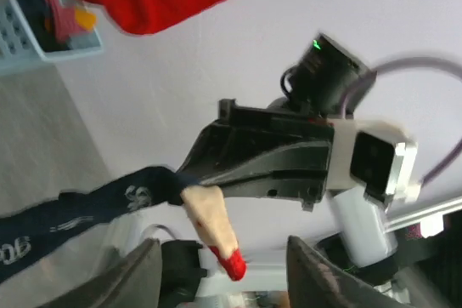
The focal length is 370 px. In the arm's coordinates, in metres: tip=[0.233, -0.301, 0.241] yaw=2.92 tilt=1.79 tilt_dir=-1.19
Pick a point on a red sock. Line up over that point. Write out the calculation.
Red sock: pixel (145, 13)
Where the gripper would land: left of the image
Offset right in the image ≈ -0.136 m, ignoring height (the point only appears right of the landing spot because of the viewpoint)
Offset up in the image ≈ 0.166 m
Image right, in the arm's axes = (cos(yaw), sin(yaw)) = (cos(2.92), sin(2.92)) = (-0.976, 0.220)
Image up, in the arm's axes = (-sin(yaw), cos(yaw)) = (-0.220, -0.976)
Move = offset right × image right + offset up × image up = -0.136 × (-0.976, 0.220) + 0.166 × (-0.220, -0.976) = (0.096, -0.192) m
Target = tip + move = (0.233, -0.301) + (0.096, -0.192) = (0.329, -0.493) m
Distance to move = √(0.096² + (-0.192)²) = 0.215 m
Lined up already (within 0.02 m)? 0.215 ≥ 0.02, so no
